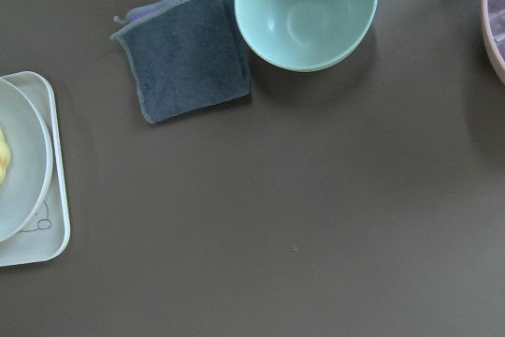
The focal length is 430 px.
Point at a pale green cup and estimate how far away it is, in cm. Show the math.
Location: (302, 21)
Edges: (237, 21), (371, 21)
Size in pixels = 371 - 237 = 134 px
Physical size ≈ 12.7 cm
Distance = focal length * physical size / size in pixels = 430 * 12.7 / 134 = 40.8 cm
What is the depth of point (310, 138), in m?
0.454
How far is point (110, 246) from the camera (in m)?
0.493
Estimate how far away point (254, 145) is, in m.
0.465
